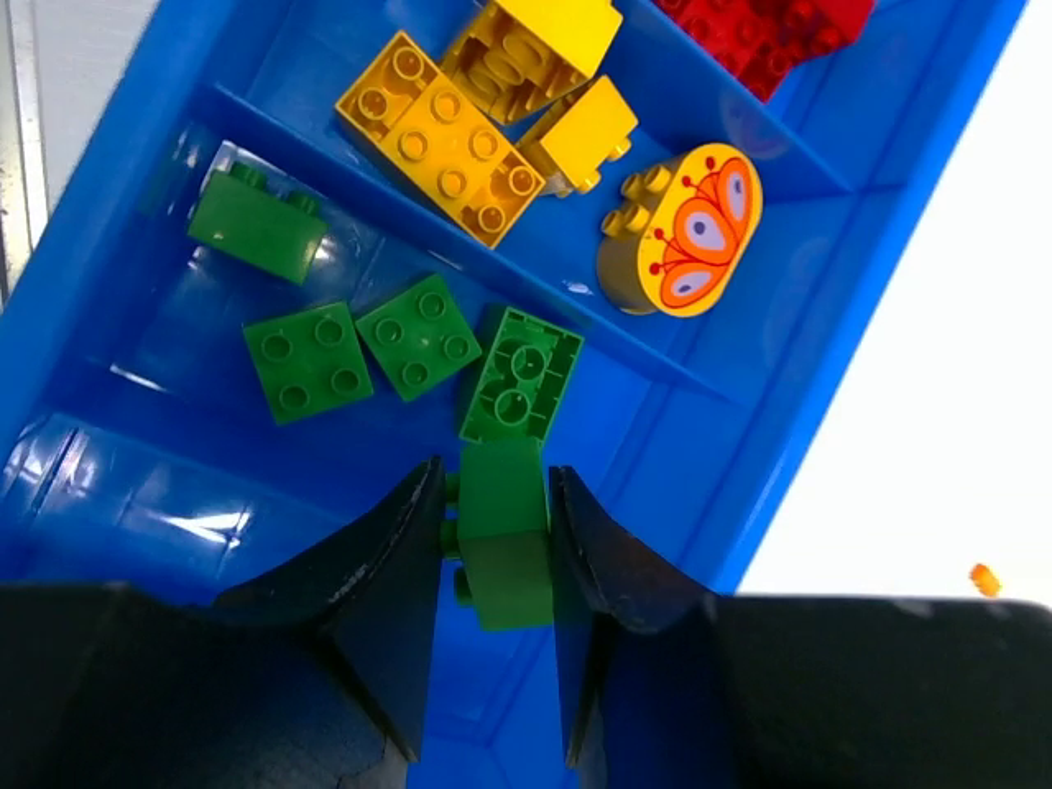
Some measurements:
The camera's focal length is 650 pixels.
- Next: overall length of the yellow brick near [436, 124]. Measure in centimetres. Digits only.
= 6.3
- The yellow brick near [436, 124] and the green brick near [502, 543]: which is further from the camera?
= yellow brick
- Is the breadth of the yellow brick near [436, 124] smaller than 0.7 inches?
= Nope.
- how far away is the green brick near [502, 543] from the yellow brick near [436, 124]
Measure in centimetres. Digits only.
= 13.4
